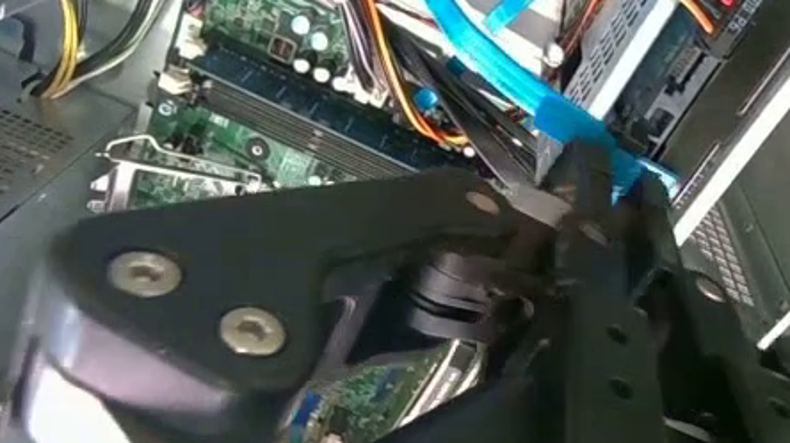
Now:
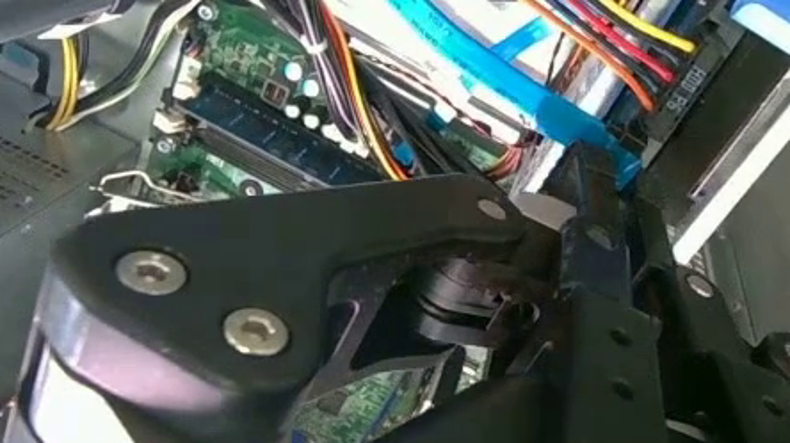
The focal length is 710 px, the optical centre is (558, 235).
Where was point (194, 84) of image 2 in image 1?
[199, 42]
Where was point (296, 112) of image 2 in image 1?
[305, 67]
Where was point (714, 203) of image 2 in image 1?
[762, 118]
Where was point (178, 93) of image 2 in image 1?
[185, 52]
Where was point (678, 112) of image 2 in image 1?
[738, 33]
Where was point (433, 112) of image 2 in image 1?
[453, 59]
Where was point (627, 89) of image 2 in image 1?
[682, 16]
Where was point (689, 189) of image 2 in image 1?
[739, 106]
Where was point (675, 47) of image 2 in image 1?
out of view
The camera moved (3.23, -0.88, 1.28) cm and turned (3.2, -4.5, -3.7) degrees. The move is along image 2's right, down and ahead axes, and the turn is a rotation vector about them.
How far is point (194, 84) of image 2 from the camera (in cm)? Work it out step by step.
Same point in image 1: (199, 42)
Lens distortion: small
Without the rotation = (199, 42) rotated by (-3.2, 4.5, 3.7) degrees = (282, 70)
Disparity in x = 282 - 194 = 88 px
Pixels from centre = 282 - 558 = -276 px
Depth = (focal length * move right - pixels from centre * move ahead) / disparity = (710 * 3.23 - (-276) * 1.28) / 88 = (2293.3 - (-353.28)) / 88 = 2646.58 / 88 = 30.1 cm
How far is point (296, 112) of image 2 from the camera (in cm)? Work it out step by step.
Same point in image 1: (305, 67)
Lens distortion: small
Without the rotation = (305, 67) rotated by (-3.2, 4.5, 3.7) degrees = (378, 98)
Disparity in x = 378 - 296 = 82 px
Pixels from centre = 378 - 558 = -180 px
Depth = (focal length * move right - pixels from centre * move ahead) / disparity = (710 * 3.23 - (-180) * 1.28) / 82 = (2293.3 - (-230.4)) / 82 = 2523.7 / 82 = 30.8 cm
